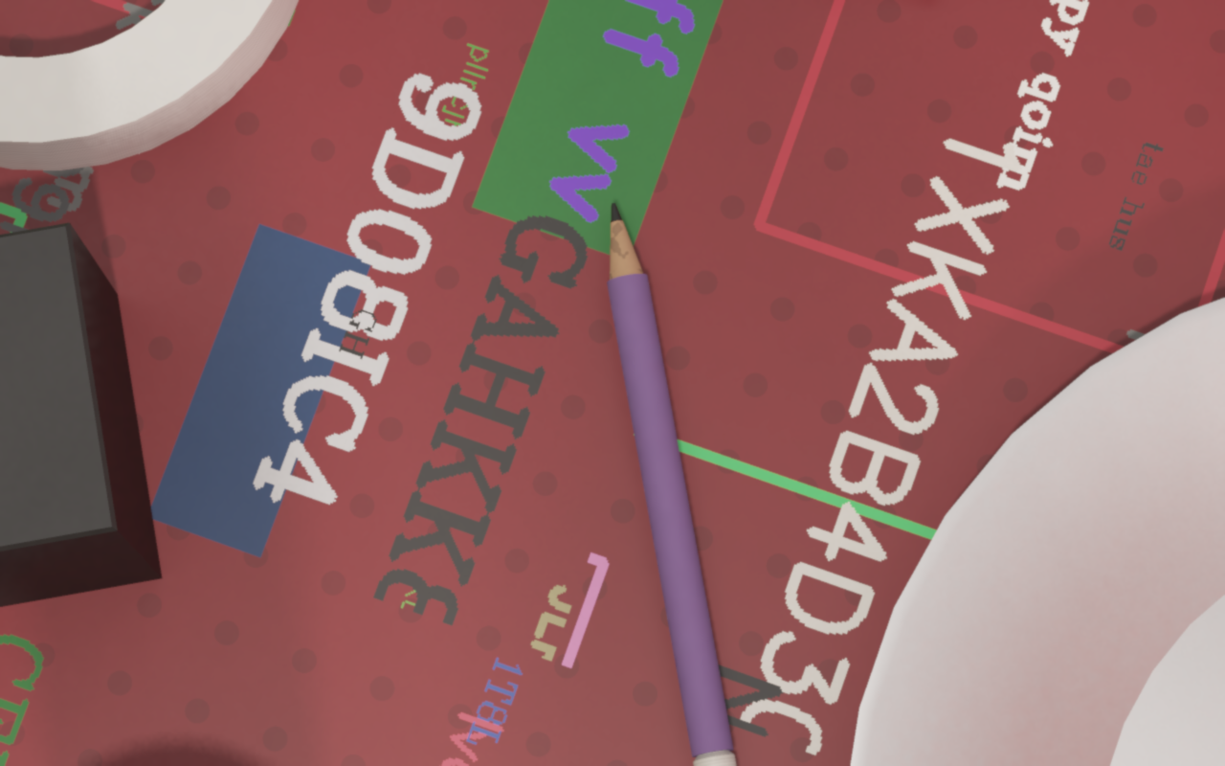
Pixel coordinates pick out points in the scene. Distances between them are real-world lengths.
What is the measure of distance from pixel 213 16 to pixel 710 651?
16.1cm

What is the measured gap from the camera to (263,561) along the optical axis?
0.799 meters

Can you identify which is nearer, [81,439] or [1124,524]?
[81,439]

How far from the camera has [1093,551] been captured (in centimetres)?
78.4

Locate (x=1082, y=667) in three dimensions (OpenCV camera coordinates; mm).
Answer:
(93, 56, 784)

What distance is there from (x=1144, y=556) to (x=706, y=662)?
8.9 cm

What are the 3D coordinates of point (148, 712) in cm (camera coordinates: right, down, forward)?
(-9.3, 6.6, 79.3)

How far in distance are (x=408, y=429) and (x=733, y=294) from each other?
72 mm

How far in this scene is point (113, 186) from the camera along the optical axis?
2.668 feet

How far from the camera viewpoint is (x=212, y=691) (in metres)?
0.794

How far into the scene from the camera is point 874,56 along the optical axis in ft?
2.677

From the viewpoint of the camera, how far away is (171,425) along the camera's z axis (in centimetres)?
80.4

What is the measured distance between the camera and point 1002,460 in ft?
2.557

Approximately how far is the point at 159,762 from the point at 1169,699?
0.662 ft

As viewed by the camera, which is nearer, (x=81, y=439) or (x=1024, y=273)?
(x=81, y=439)

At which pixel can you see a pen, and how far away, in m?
(667,504), 0.791 m

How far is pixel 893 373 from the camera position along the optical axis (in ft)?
2.637
